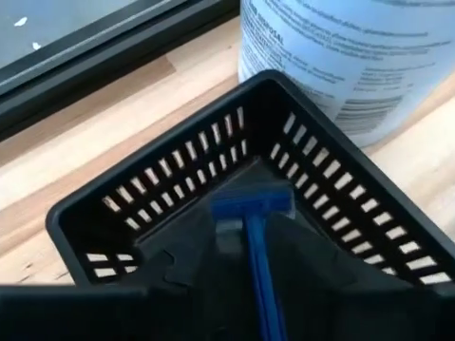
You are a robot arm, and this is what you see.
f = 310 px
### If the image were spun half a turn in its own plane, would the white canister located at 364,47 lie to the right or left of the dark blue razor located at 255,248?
left

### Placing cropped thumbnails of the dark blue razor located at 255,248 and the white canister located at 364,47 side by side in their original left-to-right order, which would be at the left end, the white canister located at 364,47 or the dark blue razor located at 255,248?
the dark blue razor

